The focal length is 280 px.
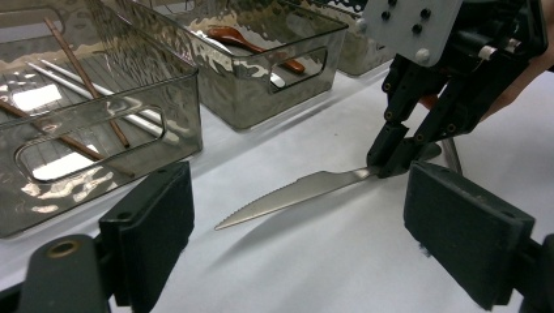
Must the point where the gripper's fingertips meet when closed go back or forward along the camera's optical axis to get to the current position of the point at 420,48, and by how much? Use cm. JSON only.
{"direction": "forward", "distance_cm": 3.0}

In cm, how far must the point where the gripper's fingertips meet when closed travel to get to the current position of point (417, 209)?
4.3

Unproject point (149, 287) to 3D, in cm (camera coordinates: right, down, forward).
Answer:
(-3.1, 3.2, 6.8)

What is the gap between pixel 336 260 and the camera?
0.19 m

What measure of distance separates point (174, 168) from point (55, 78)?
32.4 centimetres

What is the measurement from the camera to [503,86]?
0.16m

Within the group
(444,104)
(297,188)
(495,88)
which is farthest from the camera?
(297,188)

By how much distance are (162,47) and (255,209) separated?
0.508ft

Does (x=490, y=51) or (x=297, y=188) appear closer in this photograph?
(x=490, y=51)

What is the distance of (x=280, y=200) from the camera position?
0.21 m

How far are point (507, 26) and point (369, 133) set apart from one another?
0.16 m

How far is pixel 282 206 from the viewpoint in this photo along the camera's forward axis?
209 millimetres

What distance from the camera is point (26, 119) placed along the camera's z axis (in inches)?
5.86

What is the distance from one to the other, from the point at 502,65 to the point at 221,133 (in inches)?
8.50

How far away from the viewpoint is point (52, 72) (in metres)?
0.33

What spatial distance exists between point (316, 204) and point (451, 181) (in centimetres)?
14.7

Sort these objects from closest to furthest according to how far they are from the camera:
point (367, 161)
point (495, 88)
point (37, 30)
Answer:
point (495, 88) → point (367, 161) → point (37, 30)

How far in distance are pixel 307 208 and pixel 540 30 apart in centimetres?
17.1

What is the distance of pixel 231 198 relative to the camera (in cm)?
21.8

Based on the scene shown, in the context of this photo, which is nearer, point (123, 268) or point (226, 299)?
point (123, 268)

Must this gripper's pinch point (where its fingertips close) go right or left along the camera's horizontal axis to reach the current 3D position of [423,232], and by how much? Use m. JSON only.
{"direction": "right", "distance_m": 0.036}

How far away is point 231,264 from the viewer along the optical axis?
18.0 cm

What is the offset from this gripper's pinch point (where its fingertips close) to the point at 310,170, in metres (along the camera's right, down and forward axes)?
(0.020, 0.004, 0.134)

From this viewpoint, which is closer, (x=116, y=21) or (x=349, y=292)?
(x=349, y=292)

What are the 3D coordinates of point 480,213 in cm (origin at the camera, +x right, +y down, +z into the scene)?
(4.9, 1.4, 6.8)

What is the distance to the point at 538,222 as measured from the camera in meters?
0.23

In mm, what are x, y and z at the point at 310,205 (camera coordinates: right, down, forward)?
(26, 38, 220)
